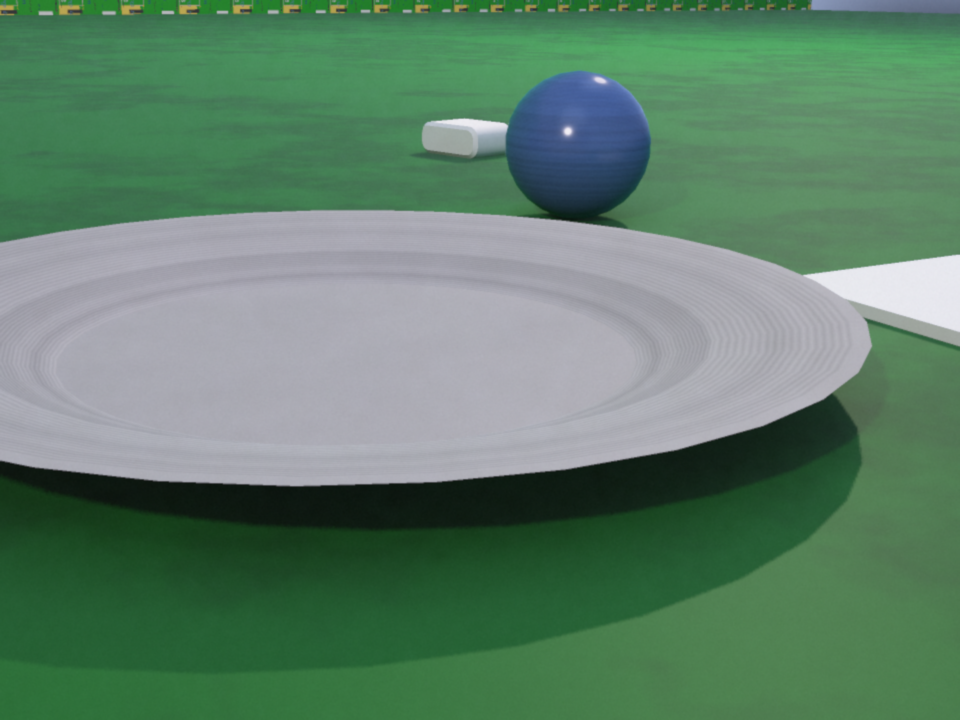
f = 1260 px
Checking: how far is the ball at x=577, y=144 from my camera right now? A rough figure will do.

419mm

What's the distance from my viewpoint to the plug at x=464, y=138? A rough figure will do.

597mm

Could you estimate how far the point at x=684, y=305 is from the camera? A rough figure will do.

288mm

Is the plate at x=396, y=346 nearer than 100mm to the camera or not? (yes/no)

No

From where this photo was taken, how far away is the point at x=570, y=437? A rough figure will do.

196mm

